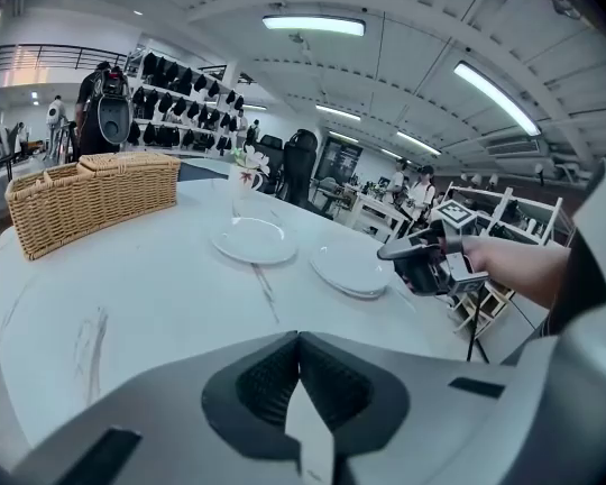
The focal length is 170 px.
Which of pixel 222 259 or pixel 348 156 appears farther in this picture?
pixel 348 156

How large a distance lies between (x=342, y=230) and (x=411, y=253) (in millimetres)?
293

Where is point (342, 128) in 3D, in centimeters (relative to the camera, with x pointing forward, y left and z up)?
(439.0, -119.0, 334.8)

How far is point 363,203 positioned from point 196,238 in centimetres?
200.8

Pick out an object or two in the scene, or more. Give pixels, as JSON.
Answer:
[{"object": "wicker basket", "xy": [90, 199]}]

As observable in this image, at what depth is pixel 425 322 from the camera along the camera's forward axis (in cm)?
24.3

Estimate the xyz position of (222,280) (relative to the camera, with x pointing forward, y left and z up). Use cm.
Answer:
(19.4, 9.9, -4.7)

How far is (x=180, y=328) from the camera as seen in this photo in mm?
122

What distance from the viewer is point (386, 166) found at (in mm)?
4522

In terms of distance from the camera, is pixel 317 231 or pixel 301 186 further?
pixel 301 186

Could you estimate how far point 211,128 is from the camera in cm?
246.1

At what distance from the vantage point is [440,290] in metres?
0.246

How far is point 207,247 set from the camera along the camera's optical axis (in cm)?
23.6

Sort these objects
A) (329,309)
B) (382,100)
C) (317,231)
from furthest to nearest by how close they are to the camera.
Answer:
(382,100), (317,231), (329,309)

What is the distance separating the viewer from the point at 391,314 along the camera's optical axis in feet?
0.778

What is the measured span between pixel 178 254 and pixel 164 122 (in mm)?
2683

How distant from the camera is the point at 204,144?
8.272 ft

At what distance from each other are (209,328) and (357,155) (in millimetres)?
5487
